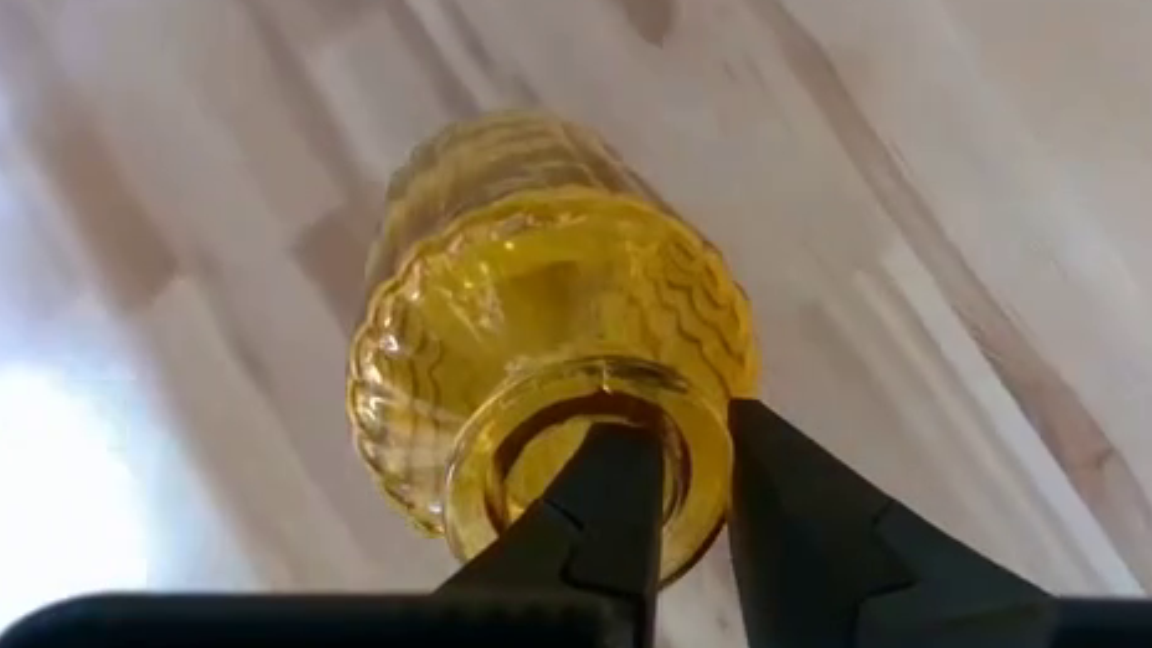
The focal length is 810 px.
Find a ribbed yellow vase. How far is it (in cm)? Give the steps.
Position in the image: (559, 311)
Edges: (369, 308), (754, 385)
Size in the image = sqrt((754 - 369)^2 + (385 - 308)^2) = 393 px
Actual size: about 5.4 cm
Distance from the camera = focal length * actual size / size in the image = 810 * 5.4 / 393 = 11.1 cm
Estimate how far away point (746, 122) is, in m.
0.247
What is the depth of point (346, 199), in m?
0.284
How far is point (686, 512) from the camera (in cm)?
9.9
